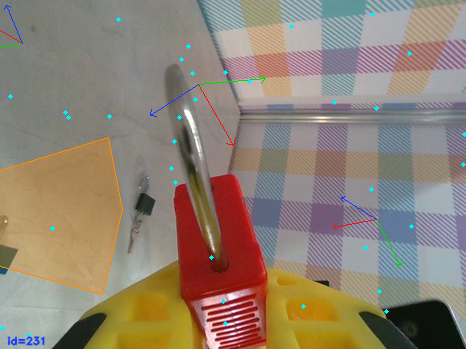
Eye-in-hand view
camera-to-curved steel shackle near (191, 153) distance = 0.06 metres
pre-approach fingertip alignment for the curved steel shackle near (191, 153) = 0.01 metres to the left, then 0.05 metres up
